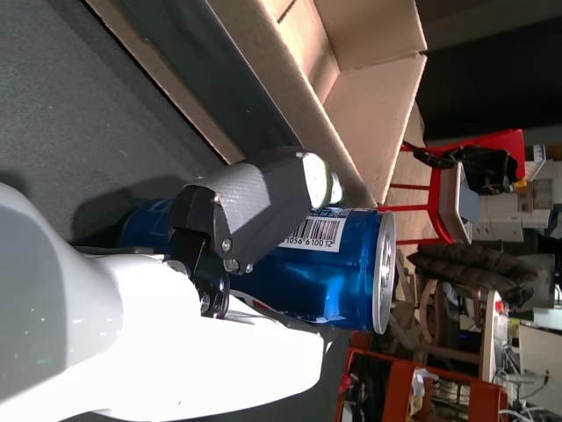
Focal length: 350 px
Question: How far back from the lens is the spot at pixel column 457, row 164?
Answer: roughly 5.6 feet

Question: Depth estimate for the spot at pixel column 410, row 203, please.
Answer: roughly 8.7 feet

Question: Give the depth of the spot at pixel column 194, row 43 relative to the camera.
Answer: roughly 0.5 feet

